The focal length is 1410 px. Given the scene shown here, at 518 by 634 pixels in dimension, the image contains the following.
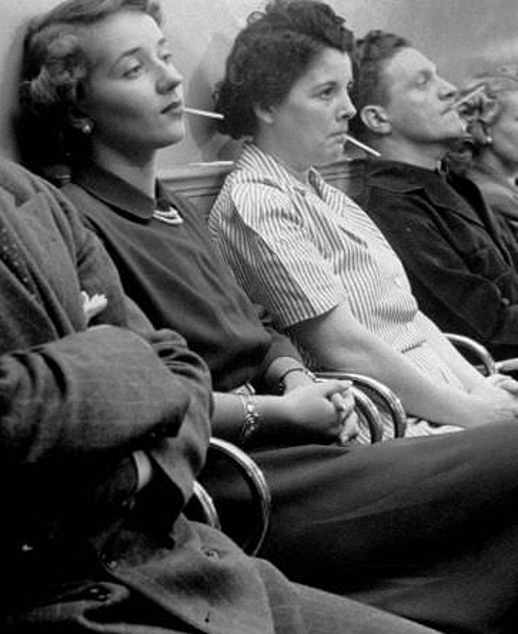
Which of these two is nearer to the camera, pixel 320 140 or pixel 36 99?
pixel 36 99

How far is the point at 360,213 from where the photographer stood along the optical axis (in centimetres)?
307

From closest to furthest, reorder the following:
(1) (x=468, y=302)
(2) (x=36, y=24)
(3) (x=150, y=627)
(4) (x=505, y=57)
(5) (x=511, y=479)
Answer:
1. (3) (x=150, y=627)
2. (5) (x=511, y=479)
3. (2) (x=36, y=24)
4. (1) (x=468, y=302)
5. (4) (x=505, y=57)

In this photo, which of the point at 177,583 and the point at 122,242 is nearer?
the point at 177,583

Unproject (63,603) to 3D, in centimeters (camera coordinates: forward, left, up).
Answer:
(152, 21, -31)

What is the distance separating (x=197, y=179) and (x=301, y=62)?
1.19ft

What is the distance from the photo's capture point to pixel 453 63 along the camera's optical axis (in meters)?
4.47

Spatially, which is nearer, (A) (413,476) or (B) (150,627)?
(B) (150,627)

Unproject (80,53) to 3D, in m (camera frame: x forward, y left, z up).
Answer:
(2.44, 0.31, 0.46)

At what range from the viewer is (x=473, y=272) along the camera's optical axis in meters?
3.31

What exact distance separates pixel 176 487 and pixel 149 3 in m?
1.18

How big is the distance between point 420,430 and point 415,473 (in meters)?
0.60

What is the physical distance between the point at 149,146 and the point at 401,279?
0.78m

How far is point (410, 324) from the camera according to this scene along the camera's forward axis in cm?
294

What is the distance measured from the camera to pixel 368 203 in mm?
3329

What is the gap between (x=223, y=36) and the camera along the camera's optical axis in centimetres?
319

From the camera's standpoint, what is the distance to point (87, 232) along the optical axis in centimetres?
190

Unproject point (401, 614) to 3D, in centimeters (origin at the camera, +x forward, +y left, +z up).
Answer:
(203, -20, -43)

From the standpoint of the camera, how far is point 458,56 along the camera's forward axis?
4504mm

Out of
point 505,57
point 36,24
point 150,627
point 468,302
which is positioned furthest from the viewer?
point 505,57

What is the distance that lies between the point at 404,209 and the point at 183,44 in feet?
2.15

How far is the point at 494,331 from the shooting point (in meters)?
3.18

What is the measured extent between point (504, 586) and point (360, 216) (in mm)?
1187
